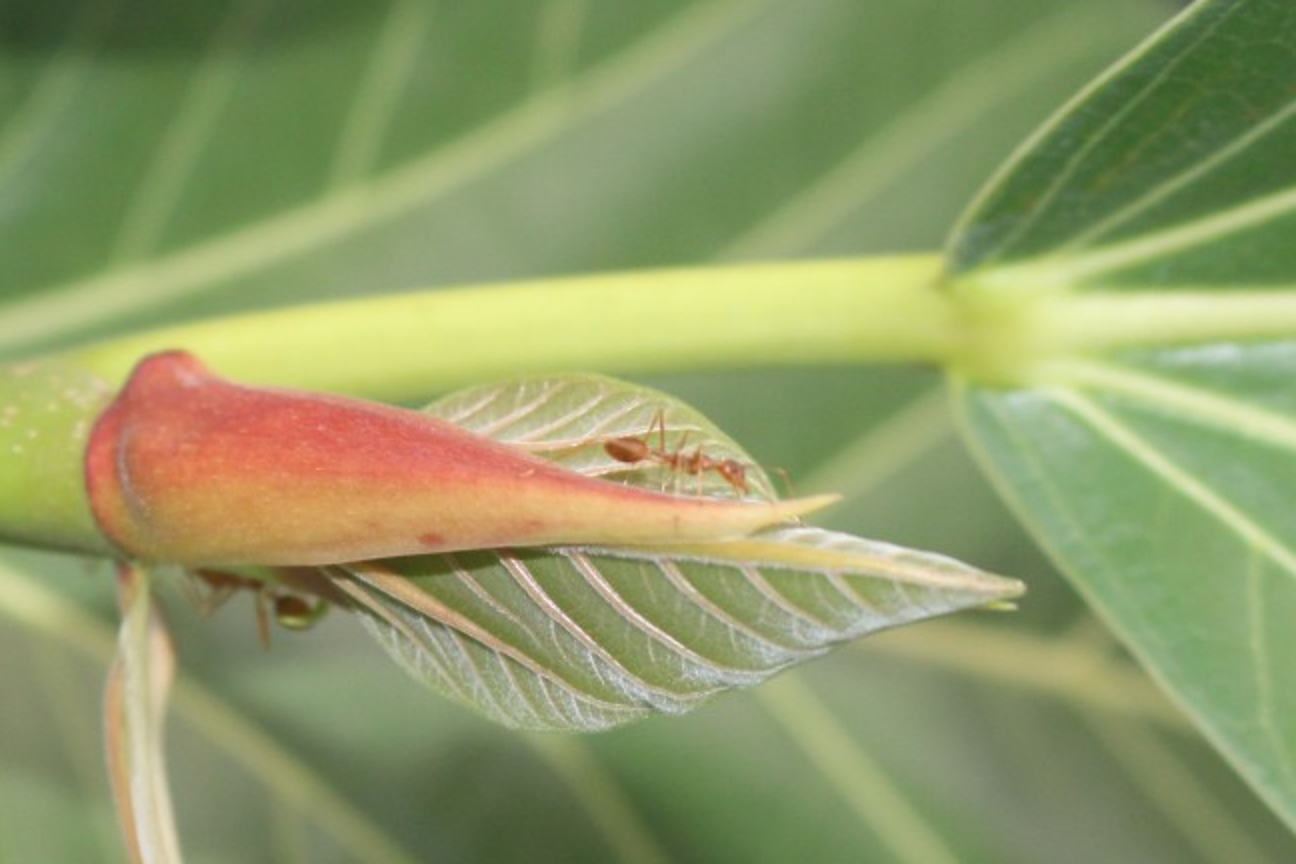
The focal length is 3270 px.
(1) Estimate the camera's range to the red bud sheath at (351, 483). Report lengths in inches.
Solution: approximately 6.4 in
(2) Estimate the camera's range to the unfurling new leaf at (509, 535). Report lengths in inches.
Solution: approximately 6.3 in
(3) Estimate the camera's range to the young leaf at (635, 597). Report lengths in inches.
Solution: approximately 6.4 in
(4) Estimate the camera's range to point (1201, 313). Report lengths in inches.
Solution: approximately 8.1 in
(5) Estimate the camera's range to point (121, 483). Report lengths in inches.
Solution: approximately 6.8 in
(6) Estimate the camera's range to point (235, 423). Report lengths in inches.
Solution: approximately 6.7 in
